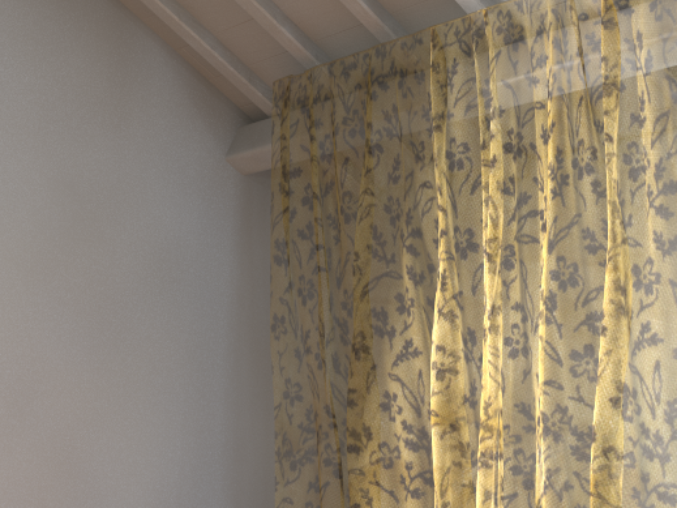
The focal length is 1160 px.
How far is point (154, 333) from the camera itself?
4.83 meters

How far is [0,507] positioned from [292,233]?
11000mm

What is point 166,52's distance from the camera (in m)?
5.04

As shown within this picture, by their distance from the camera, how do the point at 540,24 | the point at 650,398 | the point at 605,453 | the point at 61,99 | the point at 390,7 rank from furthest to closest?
the point at 605,453, the point at 540,24, the point at 650,398, the point at 61,99, the point at 390,7

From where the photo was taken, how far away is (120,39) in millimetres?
4877

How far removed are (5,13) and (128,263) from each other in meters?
1.12

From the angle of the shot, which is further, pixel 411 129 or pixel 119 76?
pixel 411 129

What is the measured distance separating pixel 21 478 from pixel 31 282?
0.75m

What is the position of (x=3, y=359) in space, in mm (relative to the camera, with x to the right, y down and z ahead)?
(-1275, 402, 4338)

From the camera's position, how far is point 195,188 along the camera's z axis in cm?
507

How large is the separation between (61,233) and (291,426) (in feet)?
36.3

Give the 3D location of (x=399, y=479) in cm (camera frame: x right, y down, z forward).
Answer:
(75, 278, 1433)

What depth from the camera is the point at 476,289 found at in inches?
558

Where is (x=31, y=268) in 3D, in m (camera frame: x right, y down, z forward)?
(-1.20, 0.06, 4.47)

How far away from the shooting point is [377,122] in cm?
1447

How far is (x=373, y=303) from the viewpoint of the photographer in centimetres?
1492

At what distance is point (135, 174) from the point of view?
15.9ft

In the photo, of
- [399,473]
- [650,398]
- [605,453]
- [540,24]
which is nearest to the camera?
[650,398]

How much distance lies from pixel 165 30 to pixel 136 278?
1.09m

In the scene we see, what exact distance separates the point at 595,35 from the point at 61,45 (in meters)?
8.85

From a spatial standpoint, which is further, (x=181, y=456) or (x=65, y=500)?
(x=181, y=456)

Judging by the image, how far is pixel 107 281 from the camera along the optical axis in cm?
470
